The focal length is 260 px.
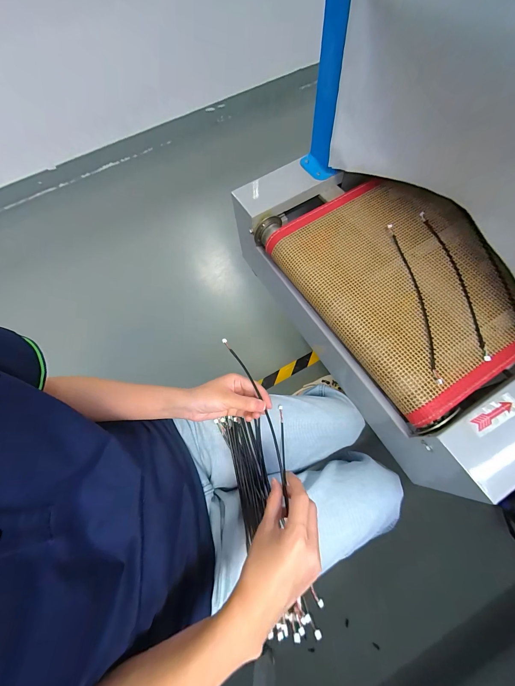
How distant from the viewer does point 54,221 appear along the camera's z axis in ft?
5.33

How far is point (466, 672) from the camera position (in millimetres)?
646

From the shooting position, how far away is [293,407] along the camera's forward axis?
47.0cm

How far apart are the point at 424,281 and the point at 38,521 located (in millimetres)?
551

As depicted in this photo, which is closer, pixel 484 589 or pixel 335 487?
pixel 335 487

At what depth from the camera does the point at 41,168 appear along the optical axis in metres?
1.52

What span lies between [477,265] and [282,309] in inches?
27.67

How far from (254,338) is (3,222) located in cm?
171.4

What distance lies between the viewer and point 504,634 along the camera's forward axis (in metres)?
0.66

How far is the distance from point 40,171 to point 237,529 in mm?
2091

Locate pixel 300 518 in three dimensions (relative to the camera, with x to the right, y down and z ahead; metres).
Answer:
(0.040, 0.167, 0.244)

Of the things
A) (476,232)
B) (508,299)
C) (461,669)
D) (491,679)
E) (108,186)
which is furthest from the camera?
(108,186)

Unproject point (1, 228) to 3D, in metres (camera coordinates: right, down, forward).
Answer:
(-1.559, -0.697, 1.566)

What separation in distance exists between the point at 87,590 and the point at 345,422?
40.8 cm

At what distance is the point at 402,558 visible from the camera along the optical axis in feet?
2.60

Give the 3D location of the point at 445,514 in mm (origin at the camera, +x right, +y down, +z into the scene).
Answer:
(613, 560, 839)

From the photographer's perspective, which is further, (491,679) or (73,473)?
(491,679)

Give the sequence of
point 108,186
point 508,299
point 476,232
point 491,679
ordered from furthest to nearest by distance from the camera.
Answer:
point 108,186, point 491,679, point 476,232, point 508,299

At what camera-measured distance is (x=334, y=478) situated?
1.418 feet

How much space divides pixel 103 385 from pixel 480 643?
1126 mm

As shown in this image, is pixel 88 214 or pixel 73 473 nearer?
pixel 73 473

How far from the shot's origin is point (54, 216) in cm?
160.6

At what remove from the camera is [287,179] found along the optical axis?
520mm
